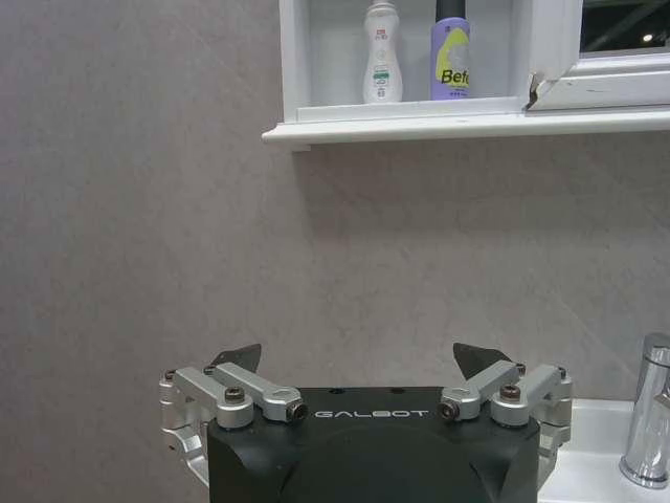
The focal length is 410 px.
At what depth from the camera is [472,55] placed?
546mm

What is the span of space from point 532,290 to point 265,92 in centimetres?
47.6

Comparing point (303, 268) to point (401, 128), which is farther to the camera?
point (303, 268)

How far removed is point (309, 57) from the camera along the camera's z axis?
21.91 inches

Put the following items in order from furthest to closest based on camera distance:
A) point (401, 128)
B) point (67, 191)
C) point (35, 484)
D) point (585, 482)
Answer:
point (35, 484) → point (67, 191) → point (585, 482) → point (401, 128)

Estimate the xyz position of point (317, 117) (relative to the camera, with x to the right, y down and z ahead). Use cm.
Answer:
(-2.3, -16.5, 49.0)

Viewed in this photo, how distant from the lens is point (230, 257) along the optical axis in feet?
2.107

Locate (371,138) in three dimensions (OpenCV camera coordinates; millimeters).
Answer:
(39, -135, 474)

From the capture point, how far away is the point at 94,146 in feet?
2.114

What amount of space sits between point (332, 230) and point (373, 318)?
14.7 cm

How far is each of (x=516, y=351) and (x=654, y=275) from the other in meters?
0.209

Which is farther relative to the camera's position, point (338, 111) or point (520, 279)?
point (520, 279)

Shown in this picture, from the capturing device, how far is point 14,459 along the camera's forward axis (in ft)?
2.522

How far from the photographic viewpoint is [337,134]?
1.527 feet

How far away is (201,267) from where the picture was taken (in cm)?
65.3

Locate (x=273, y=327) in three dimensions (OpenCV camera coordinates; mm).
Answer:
(-100, 112, 652)

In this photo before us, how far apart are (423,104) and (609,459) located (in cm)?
53.9

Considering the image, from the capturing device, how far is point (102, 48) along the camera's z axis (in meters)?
0.618

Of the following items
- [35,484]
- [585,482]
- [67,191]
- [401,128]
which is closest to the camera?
[401,128]

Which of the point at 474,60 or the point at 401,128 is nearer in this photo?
the point at 401,128

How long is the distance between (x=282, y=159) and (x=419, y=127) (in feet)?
0.749

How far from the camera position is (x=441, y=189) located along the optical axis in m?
0.577

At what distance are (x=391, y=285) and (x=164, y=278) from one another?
1.191ft
